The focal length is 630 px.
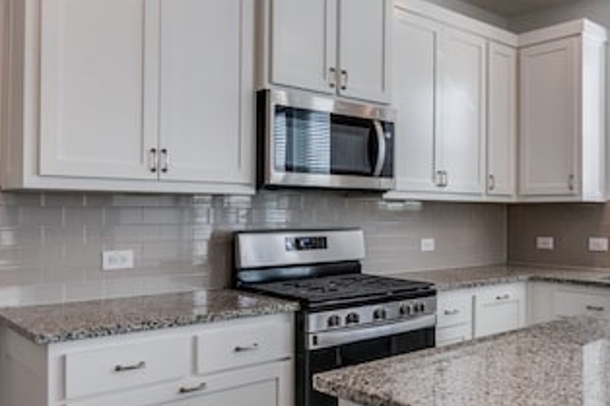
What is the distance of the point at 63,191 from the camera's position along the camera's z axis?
255 cm

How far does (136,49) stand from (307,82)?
29.1 inches

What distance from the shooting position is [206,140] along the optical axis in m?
2.70

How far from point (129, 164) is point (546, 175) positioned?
8.48 feet

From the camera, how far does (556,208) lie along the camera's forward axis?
4.18m

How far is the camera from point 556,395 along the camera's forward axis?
1148 mm

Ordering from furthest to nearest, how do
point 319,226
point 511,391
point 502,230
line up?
point 502,230 > point 319,226 > point 511,391

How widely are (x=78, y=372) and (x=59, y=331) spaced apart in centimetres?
15

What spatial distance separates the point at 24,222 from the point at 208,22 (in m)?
1.06

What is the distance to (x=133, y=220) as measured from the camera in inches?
113

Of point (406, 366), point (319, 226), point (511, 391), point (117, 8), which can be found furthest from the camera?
point (319, 226)

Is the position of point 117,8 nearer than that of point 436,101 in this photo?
Yes

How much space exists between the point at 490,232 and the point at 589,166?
939 mm

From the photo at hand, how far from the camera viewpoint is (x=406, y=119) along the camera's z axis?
11.5 feet

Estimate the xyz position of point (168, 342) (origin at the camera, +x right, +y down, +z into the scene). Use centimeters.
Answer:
(-46, 49, 229)

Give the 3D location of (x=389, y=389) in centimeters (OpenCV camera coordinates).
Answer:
(17, 37, 123)

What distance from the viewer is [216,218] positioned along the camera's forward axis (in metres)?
3.08

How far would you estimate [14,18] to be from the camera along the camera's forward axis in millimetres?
2482

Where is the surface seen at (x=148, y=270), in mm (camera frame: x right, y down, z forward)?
(-660, 298, 2891)

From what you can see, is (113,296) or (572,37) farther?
(572,37)

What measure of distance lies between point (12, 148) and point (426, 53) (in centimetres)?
216

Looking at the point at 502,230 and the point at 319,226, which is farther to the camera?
the point at 502,230

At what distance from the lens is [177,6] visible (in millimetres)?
2627
